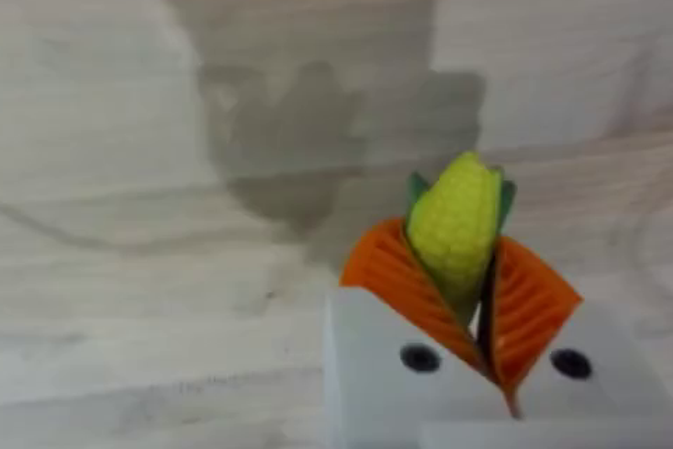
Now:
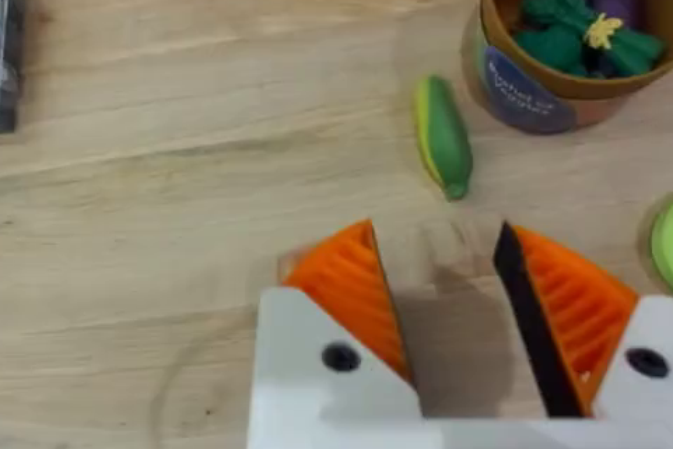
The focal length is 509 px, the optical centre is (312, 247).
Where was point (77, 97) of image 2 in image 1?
out of view
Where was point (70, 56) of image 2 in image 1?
out of view
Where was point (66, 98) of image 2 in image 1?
out of view
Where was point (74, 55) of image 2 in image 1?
out of view
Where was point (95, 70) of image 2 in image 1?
out of view
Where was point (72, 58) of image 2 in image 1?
out of view
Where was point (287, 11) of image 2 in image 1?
out of view
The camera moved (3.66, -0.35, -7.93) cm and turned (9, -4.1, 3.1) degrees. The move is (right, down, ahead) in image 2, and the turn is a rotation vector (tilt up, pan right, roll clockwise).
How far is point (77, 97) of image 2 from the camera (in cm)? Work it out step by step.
In image 1: out of view, so can't triangulate
Depth by eye ≈ 26.7 cm
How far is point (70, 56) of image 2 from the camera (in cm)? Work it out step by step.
In image 1: out of view, so can't triangulate
Depth by eye ≈ 26.0 cm
